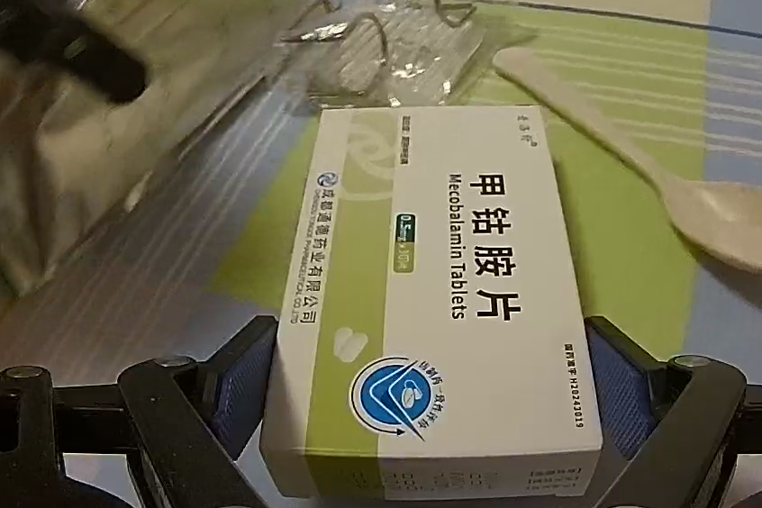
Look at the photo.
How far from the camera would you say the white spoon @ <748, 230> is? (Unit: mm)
Somewhere near 184 mm.
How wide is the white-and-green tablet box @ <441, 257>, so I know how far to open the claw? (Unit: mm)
It's about 60 mm across.
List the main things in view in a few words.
Medicine box, spoon, plastic packaging, gripper jaws
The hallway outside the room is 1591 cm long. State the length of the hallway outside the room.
The hallway outside the room is 1591 cm long.
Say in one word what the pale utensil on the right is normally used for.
Eating
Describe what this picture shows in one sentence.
A gripper's two jaws are on either side of a white and green medicine box lying on a colourful patterned surface, with a pale spoon and some clear plastic packaging nearby.
